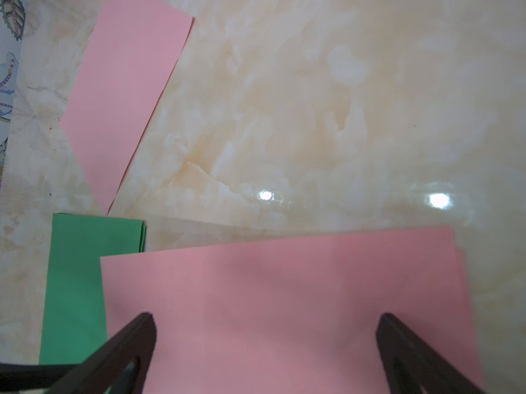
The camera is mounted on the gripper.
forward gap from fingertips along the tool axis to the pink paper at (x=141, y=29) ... 20.8cm
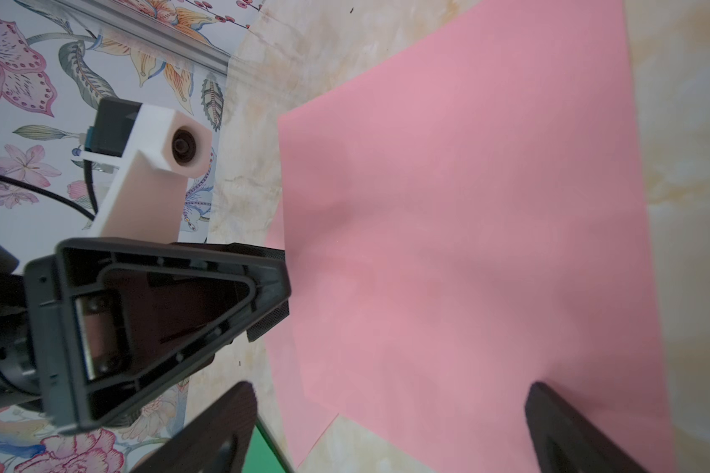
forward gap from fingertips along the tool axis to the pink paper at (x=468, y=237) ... 4.6cm
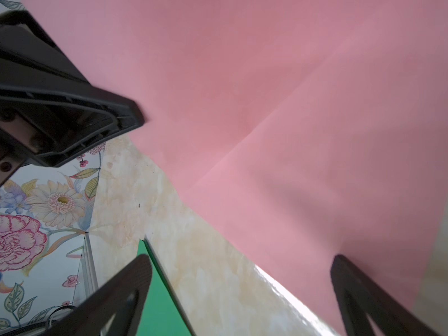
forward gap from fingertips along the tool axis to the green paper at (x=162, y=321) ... 4.5cm
